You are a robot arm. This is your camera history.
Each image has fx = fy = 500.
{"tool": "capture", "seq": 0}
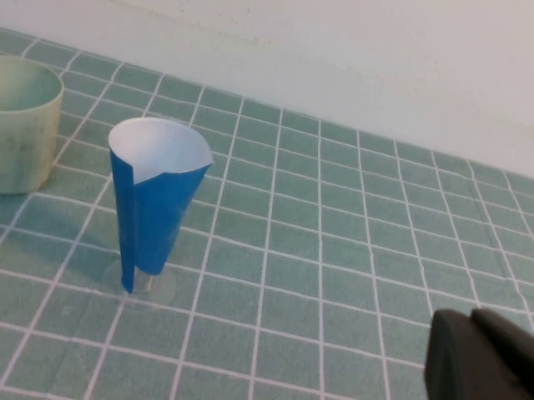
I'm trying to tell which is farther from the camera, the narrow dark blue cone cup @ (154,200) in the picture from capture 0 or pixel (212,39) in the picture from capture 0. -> pixel (212,39) in the picture from capture 0
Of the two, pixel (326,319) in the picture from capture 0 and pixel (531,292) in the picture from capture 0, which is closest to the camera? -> pixel (326,319) in the picture from capture 0
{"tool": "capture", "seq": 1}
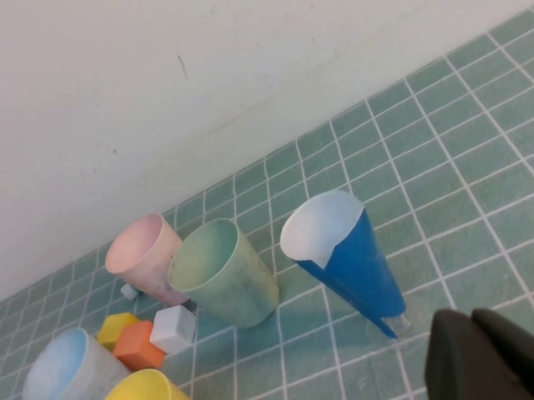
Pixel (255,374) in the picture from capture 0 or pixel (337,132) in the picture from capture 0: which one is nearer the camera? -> pixel (255,374) in the picture from capture 0
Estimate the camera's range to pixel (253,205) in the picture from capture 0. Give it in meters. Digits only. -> 0.482
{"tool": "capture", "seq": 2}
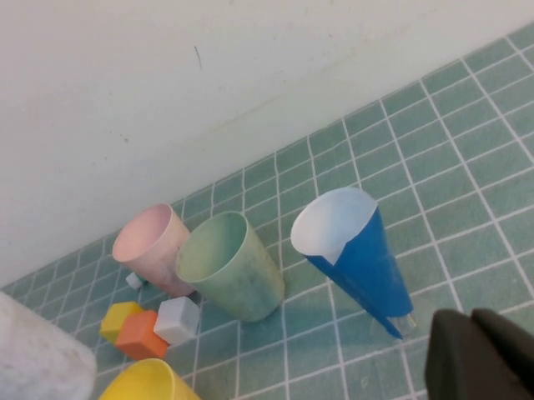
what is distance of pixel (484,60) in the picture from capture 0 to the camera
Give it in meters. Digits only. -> 0.594
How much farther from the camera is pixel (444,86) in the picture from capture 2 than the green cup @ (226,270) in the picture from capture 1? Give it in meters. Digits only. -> 0.157
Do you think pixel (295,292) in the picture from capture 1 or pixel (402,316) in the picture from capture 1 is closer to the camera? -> pixel (402,316) in the picture from capture 1
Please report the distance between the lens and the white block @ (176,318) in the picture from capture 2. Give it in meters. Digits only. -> 0.499
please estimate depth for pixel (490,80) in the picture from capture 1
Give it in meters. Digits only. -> 0.528
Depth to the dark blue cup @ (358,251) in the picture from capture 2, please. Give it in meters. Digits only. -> 0.312
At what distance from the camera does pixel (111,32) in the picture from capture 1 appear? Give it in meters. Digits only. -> 0.567
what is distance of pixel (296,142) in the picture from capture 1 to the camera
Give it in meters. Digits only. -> 0.652
